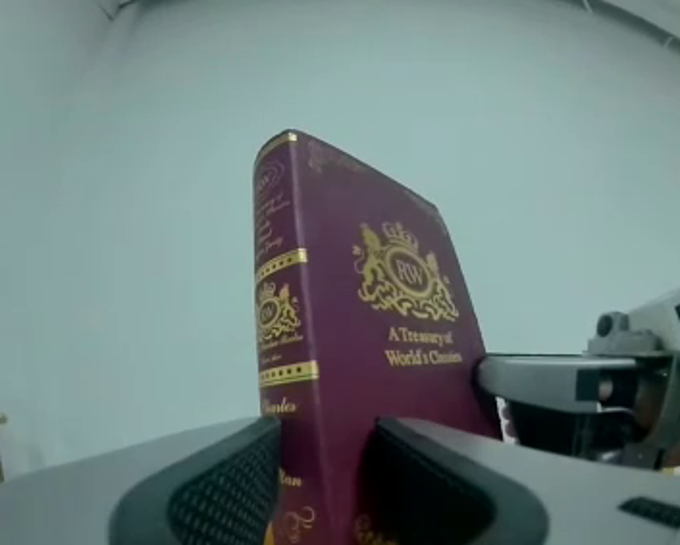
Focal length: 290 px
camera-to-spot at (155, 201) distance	86.0 cm
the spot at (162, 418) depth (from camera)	77.1 cm
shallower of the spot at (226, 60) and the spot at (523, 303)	The spot at (523, 303)
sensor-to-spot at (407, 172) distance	83.7 cm
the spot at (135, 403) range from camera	77.9 cm
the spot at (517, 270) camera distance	78.9 cm
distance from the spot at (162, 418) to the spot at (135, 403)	11.4 cm
